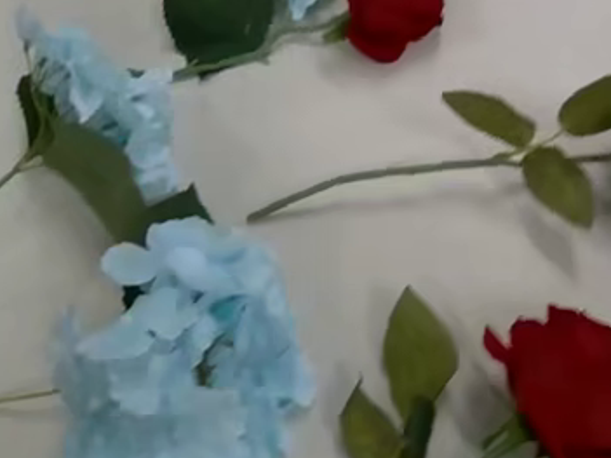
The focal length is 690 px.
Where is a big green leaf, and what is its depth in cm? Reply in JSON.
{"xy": [416, 354], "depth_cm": 37.6}
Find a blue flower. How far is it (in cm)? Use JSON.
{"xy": [75, 72], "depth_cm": 43.0}
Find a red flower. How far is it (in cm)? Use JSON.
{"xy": [573, 385], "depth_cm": 32.1}
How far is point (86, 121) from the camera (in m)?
0.43
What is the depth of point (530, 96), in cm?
47.9
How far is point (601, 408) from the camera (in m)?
0.32
